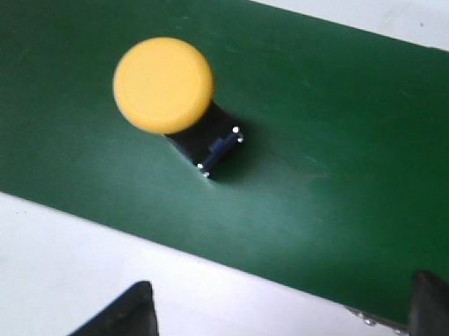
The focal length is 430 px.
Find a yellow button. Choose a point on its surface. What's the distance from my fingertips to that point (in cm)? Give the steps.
Where the fingertips would meet: at (289, 310), depth ~ 11.7 cm
Yellow button: at (162, 78), depth ~ 15.7 cm
Forward = object depth - fingertip depth = 15.7 - 11.7 = 4.0 cm
Right of the fingertips ~ -4.5 cm
Down from the fingertips ~ -7.3 cm
Total distance = sqrt(forward**2 + right**2 + down**2) = sqrt(4.0**2 + (-4.5)**2 + (-7.3)**2) = 9.5 cm
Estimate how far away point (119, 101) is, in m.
0.158
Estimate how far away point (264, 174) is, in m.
0.234
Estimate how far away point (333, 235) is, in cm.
22.7
